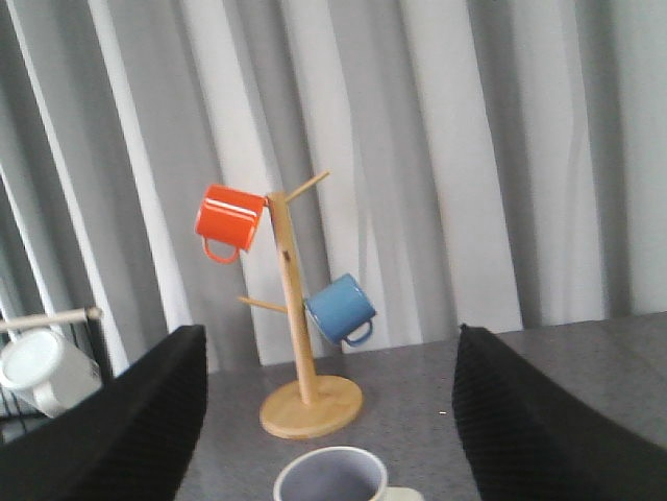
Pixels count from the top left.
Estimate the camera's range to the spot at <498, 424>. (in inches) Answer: 3.6 in
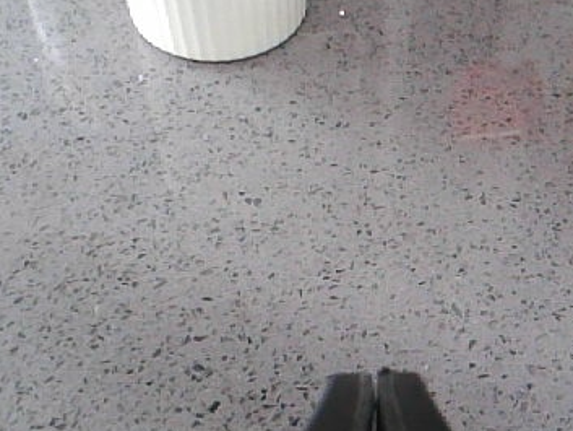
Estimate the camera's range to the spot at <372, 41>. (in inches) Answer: 13.5 in
